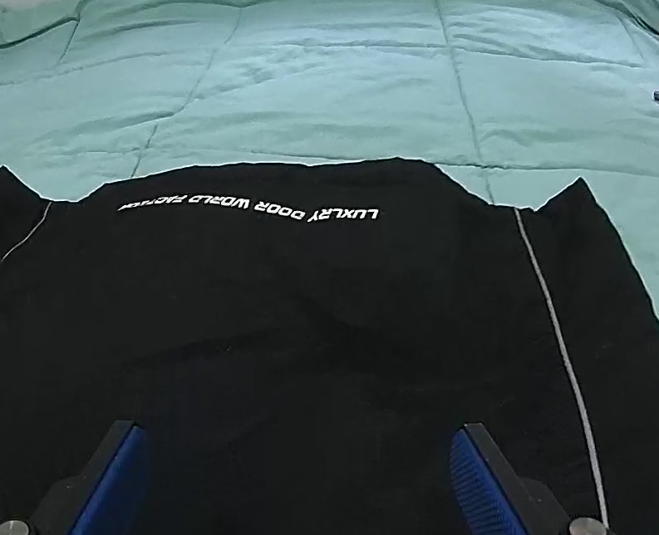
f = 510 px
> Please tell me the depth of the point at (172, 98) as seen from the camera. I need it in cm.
Close to 63.4 centimeters.
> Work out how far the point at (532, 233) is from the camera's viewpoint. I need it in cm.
32.9 centimeters from the camera.
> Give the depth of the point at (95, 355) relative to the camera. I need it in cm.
It's 22.9 centimeters away.
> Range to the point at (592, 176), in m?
The depth is 0.468 meters.
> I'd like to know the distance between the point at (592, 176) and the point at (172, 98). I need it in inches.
I'd say 20.4 inches.
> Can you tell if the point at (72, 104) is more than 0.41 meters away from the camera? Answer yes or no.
yes
